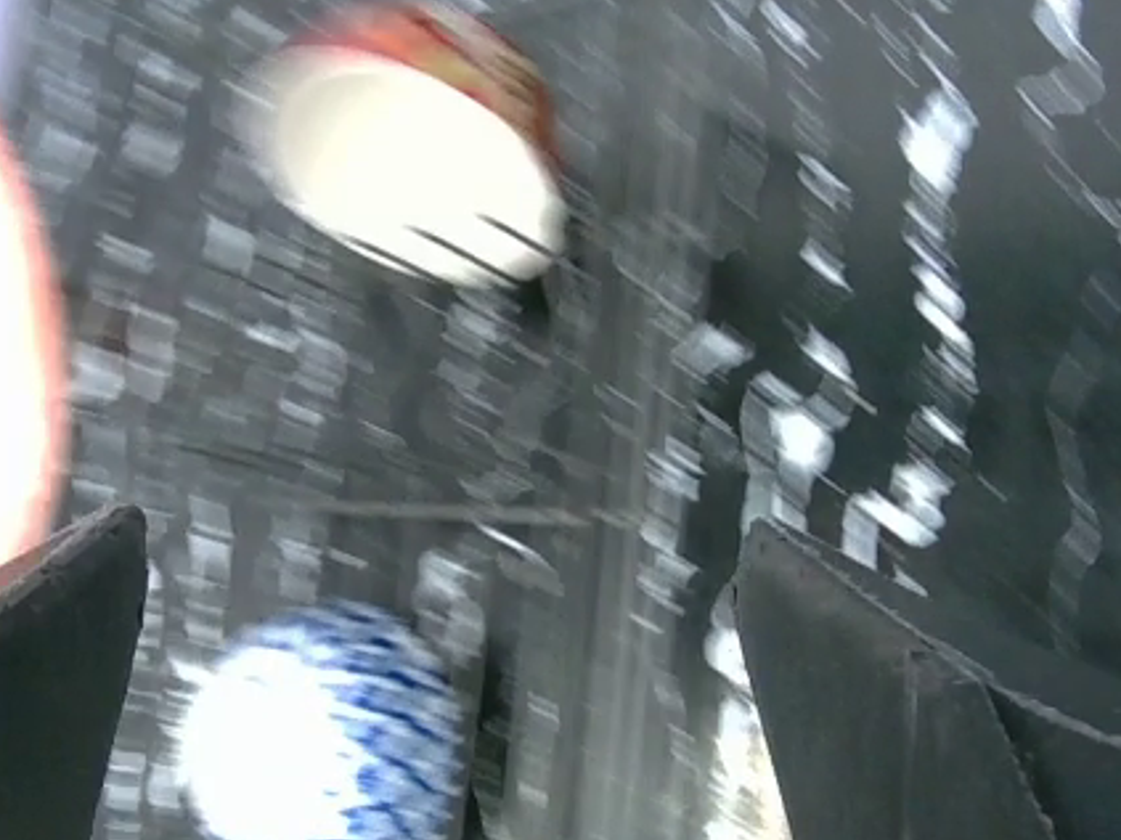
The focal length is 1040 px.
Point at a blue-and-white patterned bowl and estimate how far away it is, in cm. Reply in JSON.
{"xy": [321, 727], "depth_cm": 37.0}
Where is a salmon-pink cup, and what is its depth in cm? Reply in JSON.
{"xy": [406, 128], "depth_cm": 36.4}
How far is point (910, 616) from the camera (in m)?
0.101
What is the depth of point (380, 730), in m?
0.373
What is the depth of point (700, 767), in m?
0.353
